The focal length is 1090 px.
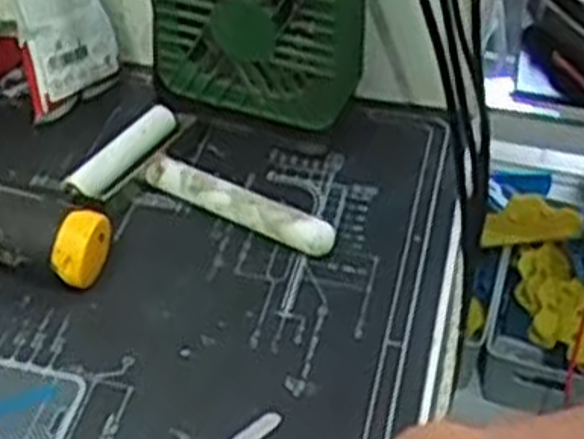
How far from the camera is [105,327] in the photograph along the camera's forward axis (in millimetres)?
447

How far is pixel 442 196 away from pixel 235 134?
0.350 feet

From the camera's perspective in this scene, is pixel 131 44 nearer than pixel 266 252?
No

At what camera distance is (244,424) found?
413mm

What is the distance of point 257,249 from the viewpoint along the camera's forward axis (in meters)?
0.481

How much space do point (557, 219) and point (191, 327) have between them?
708 mm

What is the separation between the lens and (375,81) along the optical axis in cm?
55.8

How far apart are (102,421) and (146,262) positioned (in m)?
0.087

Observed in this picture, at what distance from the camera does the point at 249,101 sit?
52.8 cm

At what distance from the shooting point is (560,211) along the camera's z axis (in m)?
1.099

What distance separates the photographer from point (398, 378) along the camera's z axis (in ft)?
1.414

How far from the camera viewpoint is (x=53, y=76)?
0.535 m

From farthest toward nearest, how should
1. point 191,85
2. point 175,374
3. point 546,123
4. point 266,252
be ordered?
point 546,123
point 191,85
point 266,252
point 175,374

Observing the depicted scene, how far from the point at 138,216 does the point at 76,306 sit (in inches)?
2.43

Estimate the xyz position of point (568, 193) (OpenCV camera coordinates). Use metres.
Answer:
(0.309, -0.029, 1.244)

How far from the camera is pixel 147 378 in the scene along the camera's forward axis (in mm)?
426

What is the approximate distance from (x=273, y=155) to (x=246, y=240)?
59mm

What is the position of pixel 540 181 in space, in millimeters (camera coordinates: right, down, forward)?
(270, -42, 1202)

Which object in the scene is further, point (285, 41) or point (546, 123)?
point (546, 123)

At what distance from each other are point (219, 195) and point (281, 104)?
0.204 feet

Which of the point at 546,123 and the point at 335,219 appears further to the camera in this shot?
the point at 546,123

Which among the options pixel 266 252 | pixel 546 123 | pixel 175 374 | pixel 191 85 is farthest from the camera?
pixel 546 123

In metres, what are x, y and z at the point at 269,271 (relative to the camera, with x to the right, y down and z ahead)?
(-0.010, 0.022, 0.473)
